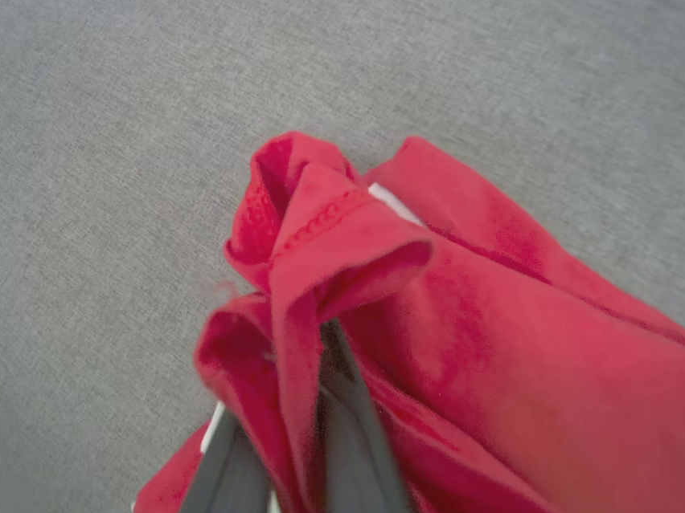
Is the spot at pixel <610, 209> nearer than 30 cm to the camera or not?
A: No
B: Yes
Answer: B
Distance of the spot at pixel <367, 46> from the lens?
A: 5.0 cm
B: 9.2 cm
C: 17.1 cm
Answer: C
Is the spot at pixel <572, 266> located more distant from the camera compared to the spot at pixel <140, 160>?
A: No
B: Yes
Answer: A
Camera distance of the spot at pixel <227, 88>?
A: 17.1 cm
B: 9.9 cm
Answer: A
How far away from the viewer does the spot at pixel <610, 46> sit?
A: 16.7 cm
B: 31.3 cm
Answer: A
